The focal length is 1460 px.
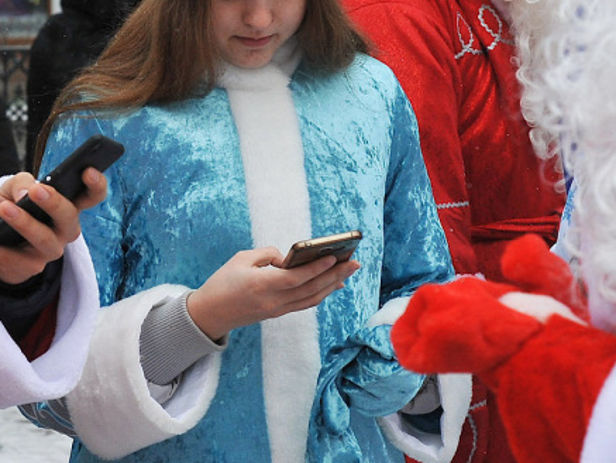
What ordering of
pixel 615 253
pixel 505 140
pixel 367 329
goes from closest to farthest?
pixel 615 253 → pixel 367 329 → pixel 505 140

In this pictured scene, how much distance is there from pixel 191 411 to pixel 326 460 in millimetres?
230

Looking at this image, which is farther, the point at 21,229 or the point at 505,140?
the point at 505,140

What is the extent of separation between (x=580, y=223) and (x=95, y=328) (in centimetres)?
103

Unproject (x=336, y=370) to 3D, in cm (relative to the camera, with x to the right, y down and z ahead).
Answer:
(4, 22, 234)

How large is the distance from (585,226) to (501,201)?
2109 mm

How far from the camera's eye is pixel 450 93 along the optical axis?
3.33 metres

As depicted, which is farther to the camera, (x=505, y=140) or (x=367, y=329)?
(x=505, y=140)

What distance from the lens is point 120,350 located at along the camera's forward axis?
2.24 metres

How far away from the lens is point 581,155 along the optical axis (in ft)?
4.79

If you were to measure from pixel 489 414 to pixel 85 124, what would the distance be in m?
1.33

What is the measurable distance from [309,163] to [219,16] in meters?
0.30

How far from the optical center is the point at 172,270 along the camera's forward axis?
239cm

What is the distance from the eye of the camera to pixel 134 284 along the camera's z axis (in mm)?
2438

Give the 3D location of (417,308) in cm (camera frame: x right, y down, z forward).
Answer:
(11, 8, 146)

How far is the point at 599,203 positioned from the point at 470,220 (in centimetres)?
206

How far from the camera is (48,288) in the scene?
86.3 inches

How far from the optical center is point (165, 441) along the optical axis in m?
2.35

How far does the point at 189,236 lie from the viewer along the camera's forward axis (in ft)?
7.81

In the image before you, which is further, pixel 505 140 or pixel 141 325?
pixel 505 140

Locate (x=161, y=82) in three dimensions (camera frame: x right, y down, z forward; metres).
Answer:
(-0.25, -0.25, 2.45)

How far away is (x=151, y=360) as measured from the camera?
2.27m

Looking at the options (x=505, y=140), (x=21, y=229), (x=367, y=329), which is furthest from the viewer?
(x=505, y=140)
